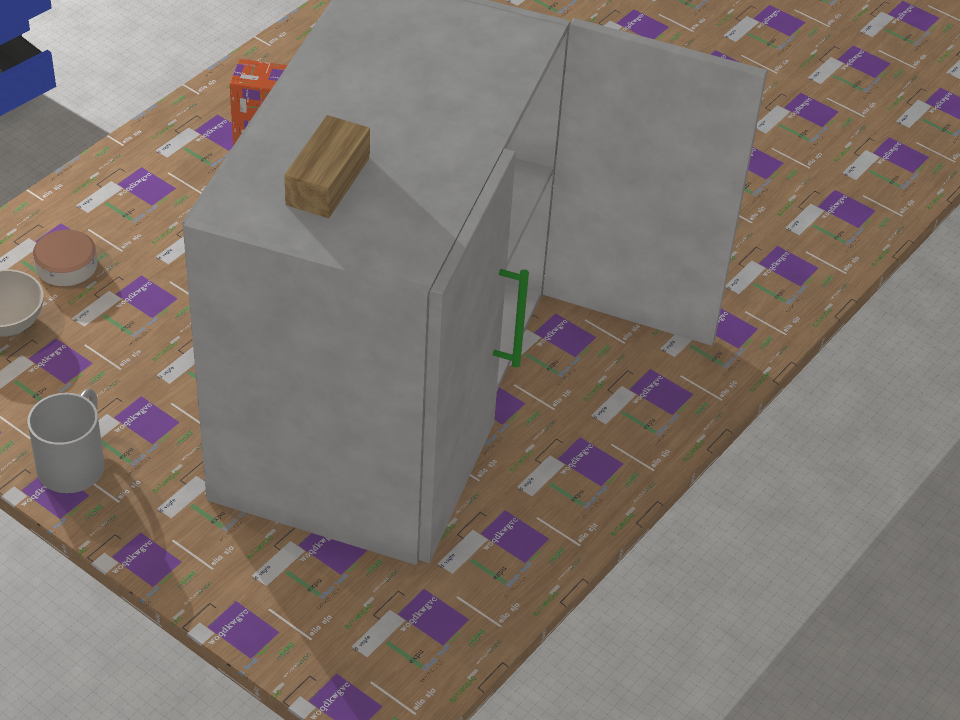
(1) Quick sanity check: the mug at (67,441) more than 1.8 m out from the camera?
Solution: Yes
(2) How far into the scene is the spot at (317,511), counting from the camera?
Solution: It's about 2.38 m away.
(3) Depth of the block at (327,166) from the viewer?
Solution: The block at (327,166) sits about 2.11 m away.
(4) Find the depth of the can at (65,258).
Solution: It's about 2.67 m away.
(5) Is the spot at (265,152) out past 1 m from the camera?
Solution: Yes
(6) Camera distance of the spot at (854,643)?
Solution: Around 3.10 m.
